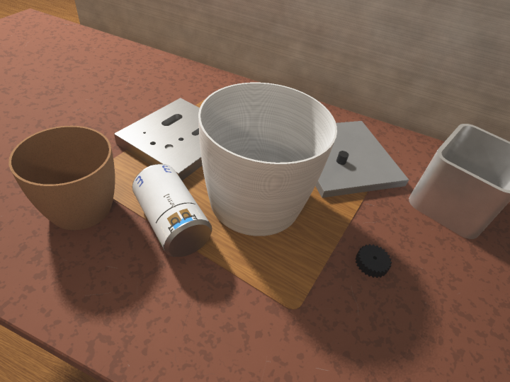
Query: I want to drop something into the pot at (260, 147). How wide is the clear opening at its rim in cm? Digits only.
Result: 17.0
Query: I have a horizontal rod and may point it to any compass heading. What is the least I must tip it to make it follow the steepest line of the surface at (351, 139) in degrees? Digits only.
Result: 0
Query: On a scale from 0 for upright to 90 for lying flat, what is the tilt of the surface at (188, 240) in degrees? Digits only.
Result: 0
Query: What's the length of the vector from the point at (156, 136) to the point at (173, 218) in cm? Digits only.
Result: 22.4
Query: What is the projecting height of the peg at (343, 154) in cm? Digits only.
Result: 1.7
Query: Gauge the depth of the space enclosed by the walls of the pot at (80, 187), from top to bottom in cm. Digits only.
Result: 9.9
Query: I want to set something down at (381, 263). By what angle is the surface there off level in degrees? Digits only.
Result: 0
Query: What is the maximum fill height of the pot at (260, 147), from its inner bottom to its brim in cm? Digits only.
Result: 14.6
